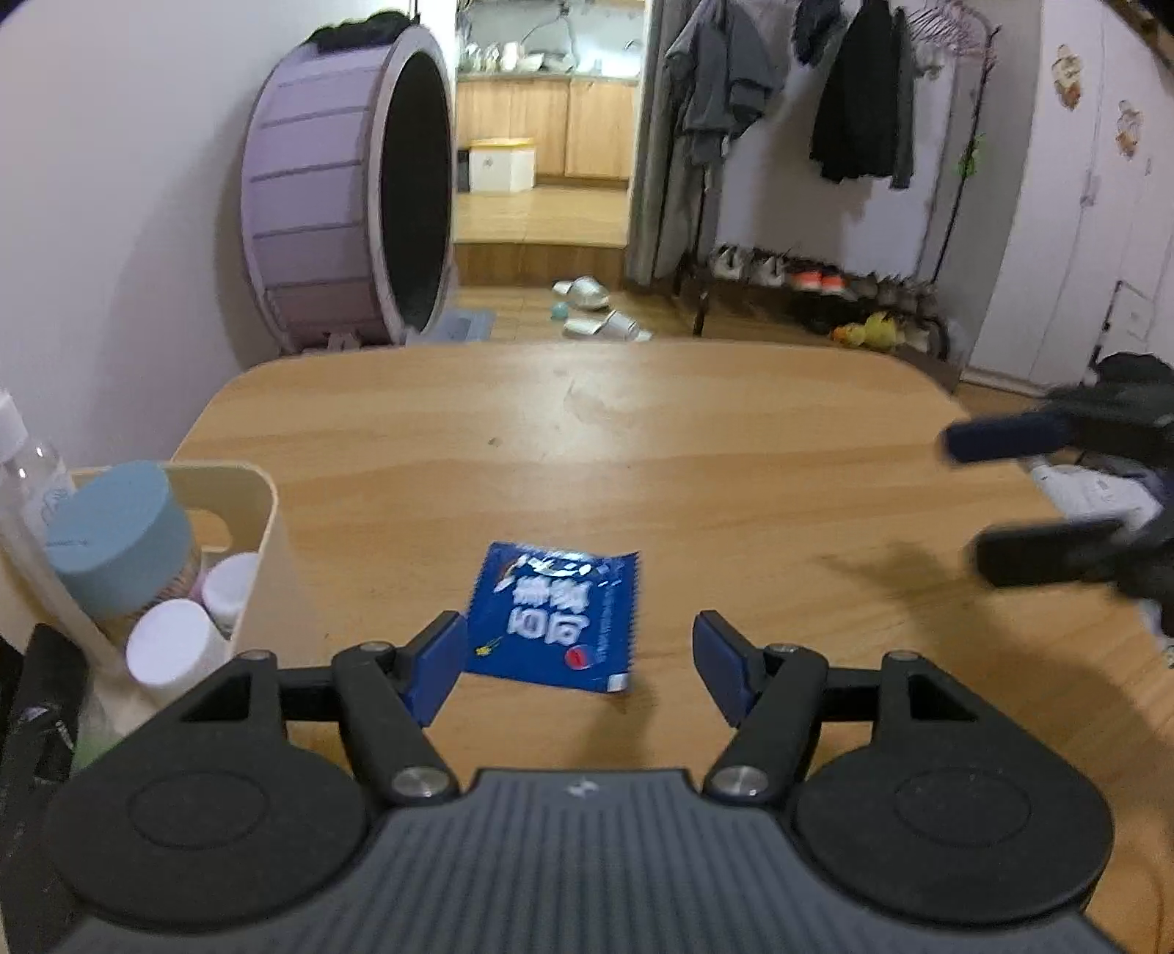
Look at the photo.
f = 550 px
**Which horizontal direction in the camera image points from the blue snack packet at <559, 615> toward the light blue lid: left or right?**
left

**With 12 o'clock as straight ahead, which is closer to the direction of the light blue lid for a viewer in front of the camera looking back at it: 9 o'clock or 3 o'clock?**
3 o'clock

**The cream storage bin at <253, 514> sits toward which compass direction, east or west, if this photo was taken with the camera level and looking north?**
west

